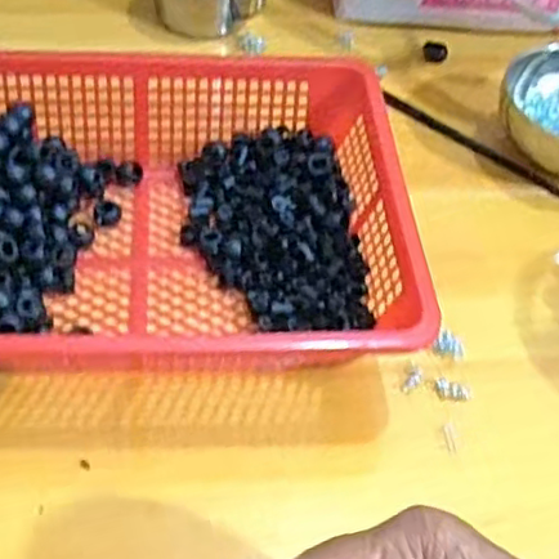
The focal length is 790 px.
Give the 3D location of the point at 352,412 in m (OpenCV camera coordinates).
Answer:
(0.040, 0.073, 0.438)

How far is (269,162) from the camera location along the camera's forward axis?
1.657 ft

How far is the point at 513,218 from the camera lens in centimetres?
55.8

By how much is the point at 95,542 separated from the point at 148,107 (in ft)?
0.905

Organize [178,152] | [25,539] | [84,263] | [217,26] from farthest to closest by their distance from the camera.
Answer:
[217,26] > [178,152] > [84,263] > [25,539]

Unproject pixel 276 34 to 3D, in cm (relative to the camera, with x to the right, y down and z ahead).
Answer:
(-0.3, -20.1, 64.9)

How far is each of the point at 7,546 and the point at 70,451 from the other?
56 millimetres

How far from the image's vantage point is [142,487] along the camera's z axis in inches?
15.58

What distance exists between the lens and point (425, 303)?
0.396 meters

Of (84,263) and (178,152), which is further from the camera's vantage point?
(178,152)

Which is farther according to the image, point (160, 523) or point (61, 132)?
point (61, 132)

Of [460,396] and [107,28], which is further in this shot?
[107,28]

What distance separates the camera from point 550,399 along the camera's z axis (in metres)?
0.456

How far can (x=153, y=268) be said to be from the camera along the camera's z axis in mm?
485

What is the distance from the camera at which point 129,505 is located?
1.281 feet

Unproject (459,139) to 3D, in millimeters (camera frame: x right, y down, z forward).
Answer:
(130, -102, 584)

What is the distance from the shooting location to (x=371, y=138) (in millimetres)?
478

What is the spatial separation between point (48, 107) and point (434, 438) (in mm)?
315

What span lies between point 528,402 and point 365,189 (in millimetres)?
154

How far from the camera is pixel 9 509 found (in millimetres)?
380

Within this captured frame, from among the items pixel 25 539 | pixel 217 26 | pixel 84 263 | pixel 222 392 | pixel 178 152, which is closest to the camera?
pixel 25 539

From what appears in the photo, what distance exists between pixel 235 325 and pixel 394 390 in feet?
0.325

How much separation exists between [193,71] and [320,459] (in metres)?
0.256
